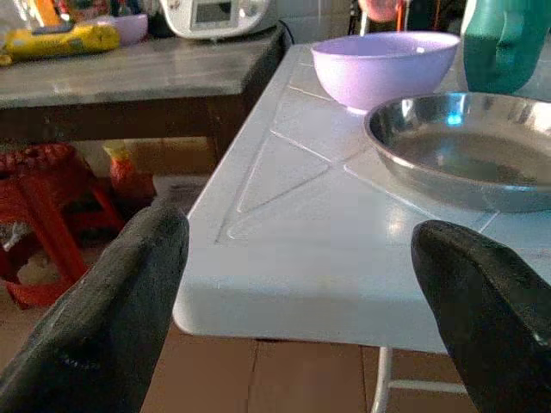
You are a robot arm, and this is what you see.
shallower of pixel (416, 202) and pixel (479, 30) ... pixel (416, 202)
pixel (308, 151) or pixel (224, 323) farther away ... pixel (308, 151)
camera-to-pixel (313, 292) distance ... 6.6 inches
